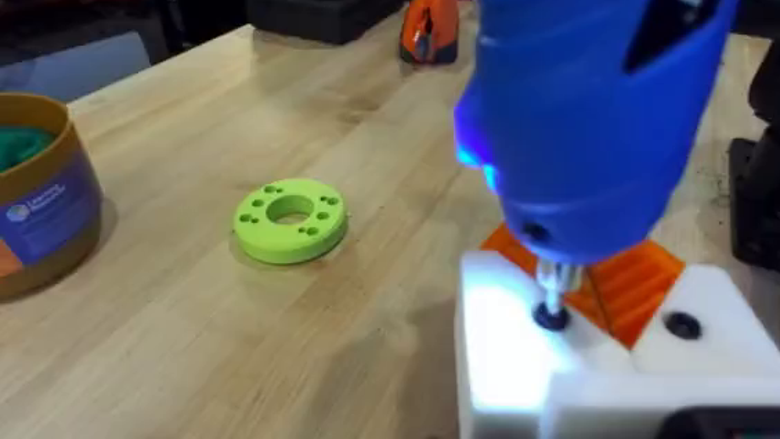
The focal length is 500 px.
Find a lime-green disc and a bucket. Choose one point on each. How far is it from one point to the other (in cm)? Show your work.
Lime-green disc: at (278, 240), depth ~ 38.0 cm
Bucket: at (50, 190), depth ~ 33.3 cm
Difference in the image plane ~ 14.2 cm
Depth difference = 38.0 - 33.3 = 4.7 cm
Distance = sqrt(difference in the image plane**2 + depth difference**2) = sqrt(14.2**2 + 4.7**2) = 15.0 cm
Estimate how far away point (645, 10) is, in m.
0.097
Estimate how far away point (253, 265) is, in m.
0.385
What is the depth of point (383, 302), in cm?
36.2
